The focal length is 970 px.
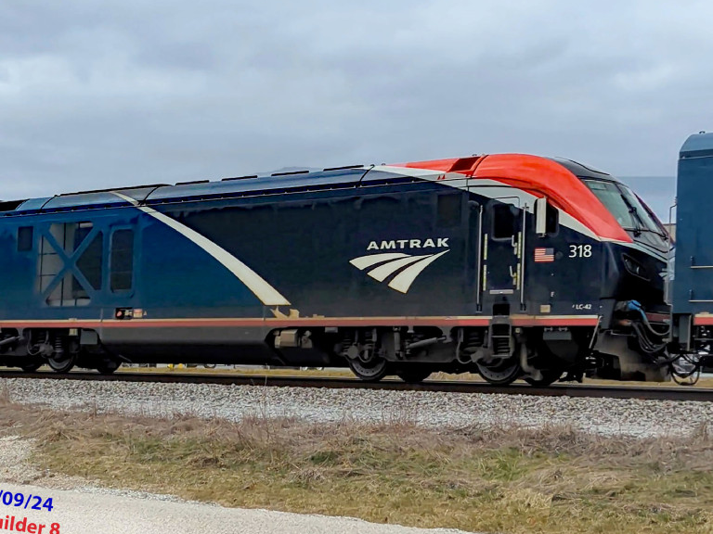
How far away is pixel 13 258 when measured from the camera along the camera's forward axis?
21047 millimetres

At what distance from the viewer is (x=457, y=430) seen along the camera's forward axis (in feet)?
34.8

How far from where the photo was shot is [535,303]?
49.7ft

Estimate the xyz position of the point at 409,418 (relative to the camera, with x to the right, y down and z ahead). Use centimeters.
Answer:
(63, 179, 1143)

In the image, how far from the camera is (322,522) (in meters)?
7.08

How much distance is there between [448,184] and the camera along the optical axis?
16.1 meters

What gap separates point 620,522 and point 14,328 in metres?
16.6

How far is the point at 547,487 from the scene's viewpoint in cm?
806

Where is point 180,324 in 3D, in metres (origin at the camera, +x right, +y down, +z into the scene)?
(-3.38, 1.11, 18.47)

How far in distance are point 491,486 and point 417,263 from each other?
26.9 ft

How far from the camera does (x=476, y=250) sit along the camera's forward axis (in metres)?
15.8

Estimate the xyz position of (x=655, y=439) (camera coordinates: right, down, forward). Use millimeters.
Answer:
(2930, 1696, 9544)

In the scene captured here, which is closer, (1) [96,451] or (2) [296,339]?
(1) [96,451]

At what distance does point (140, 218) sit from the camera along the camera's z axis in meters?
19.4

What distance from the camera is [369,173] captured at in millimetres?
17035

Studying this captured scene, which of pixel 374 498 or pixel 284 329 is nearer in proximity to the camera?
pixel 374 498

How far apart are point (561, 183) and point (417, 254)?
2.67 metres

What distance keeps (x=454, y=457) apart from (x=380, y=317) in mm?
7147

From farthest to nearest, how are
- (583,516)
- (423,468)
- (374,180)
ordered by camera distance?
(374,180) → (423,468) → (583,516)

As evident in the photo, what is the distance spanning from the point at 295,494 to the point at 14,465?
340cm

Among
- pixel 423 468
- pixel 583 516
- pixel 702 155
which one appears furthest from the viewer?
pixel 702 155

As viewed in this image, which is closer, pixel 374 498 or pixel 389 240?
pixel 374 498

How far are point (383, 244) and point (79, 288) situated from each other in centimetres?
708
